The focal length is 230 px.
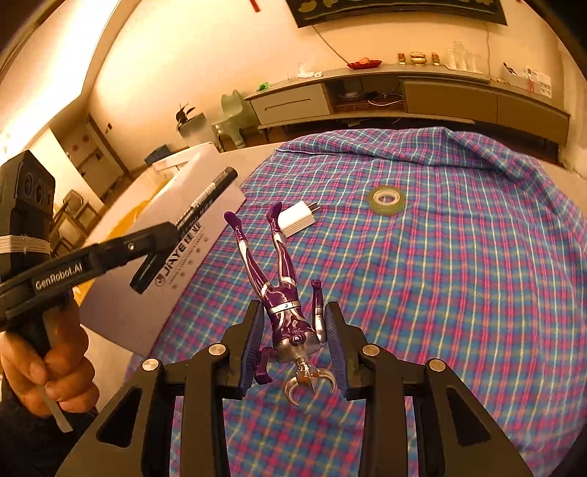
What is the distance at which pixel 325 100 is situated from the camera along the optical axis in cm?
125.0

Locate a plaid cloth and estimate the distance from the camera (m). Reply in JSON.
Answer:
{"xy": [459, 275], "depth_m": 0.180}

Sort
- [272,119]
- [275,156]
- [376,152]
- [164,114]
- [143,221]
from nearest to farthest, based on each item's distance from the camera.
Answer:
[143,221] → [376,152] → [275,156] → [272,119] → [164,114]

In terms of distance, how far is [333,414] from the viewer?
14.7 cm

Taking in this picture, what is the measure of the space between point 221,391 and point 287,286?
0.07m

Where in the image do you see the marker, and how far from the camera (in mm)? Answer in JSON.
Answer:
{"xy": [198, 206], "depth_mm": 178}

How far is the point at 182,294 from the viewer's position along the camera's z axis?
29.6 centimetres

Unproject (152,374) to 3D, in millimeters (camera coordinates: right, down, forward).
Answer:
(-47, 41, 55)

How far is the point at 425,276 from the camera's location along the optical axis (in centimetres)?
19.4

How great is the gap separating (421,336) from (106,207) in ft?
15.63

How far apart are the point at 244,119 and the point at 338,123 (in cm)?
91.4

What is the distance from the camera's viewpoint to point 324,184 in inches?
13.25

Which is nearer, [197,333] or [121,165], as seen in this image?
[197,333]

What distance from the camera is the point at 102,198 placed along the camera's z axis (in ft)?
12.06

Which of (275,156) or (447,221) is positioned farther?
(275,156)

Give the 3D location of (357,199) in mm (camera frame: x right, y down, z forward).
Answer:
(87, -67, 292)

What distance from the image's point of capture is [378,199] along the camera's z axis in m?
0.28

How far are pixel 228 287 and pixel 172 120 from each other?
10.038 ft

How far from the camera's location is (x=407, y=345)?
6.43 inches
